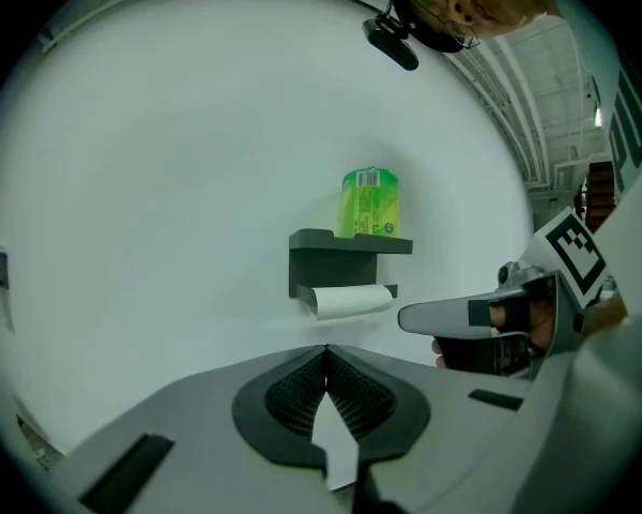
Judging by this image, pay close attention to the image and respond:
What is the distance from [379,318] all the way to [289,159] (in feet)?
1.128

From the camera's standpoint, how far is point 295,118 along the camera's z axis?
240 mm

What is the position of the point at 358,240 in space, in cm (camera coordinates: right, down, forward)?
(4.4, -2.0, 18.4)

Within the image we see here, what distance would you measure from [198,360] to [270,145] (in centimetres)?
36.8

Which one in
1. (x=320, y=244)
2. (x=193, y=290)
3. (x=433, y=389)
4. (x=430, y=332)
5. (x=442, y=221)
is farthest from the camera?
(x=442, y=221)

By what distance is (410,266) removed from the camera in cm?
33.4

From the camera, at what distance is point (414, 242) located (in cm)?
33.7

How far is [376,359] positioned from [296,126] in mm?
340

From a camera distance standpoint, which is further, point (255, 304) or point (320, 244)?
point (255, 304)

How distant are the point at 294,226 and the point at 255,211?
0.064 meters

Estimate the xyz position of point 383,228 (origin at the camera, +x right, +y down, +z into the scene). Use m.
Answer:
(0.081, -0.038, 0.200)

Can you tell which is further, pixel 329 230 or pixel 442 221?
pixel 442 221

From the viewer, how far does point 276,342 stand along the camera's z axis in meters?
0.242

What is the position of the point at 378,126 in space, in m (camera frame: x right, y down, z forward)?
(0.127, -0.299, 0.300)

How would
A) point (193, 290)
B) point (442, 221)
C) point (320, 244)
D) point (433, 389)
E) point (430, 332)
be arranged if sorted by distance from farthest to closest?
point (442, 221)
point (193, 290)
point (320, 244)
point (430, 332)
point (433, 389)

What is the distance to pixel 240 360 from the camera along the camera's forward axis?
0.221m

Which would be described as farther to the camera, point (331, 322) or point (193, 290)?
point (331, 322)

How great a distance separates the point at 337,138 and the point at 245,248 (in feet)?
0.851

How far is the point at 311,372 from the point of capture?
82mm

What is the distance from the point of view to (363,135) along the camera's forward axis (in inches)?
11.31

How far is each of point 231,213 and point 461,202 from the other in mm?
638

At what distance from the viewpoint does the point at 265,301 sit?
238mm

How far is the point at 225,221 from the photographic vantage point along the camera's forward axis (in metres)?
0.214
